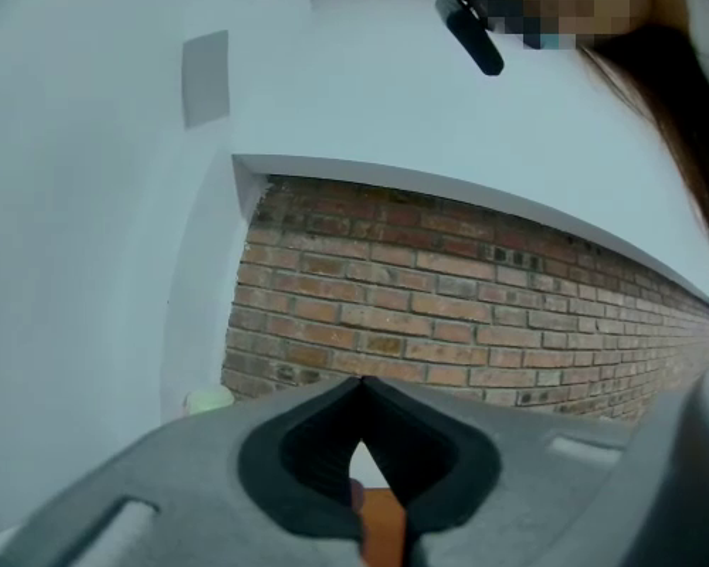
> Any idea how far the surface at (207, 128) is from the surface at (363, 193)? [cm]
about 45.5 cm
> How far is the surface at (409, 207) from where the picture was taken? [cm]
about 57.6 cm
> Judge whether the surface at (192, 170) lies more than 21 cm away from the camera. Return a boolean.
true
> Let me know whether the surface at (363, 193) is farther from the camera than 120 cm. Return a boolean.
false
> Range to the surface at (311, 345)? [cm]
about 53.2 cm
> Could you tell me how far apart the surface at (311, 345) and the surface at (409, 207) really are? [cm]
about 46.0 cm
> How far is the surface at (207, 128) from me, looking through this camera? [cm]
about 40.4 cm
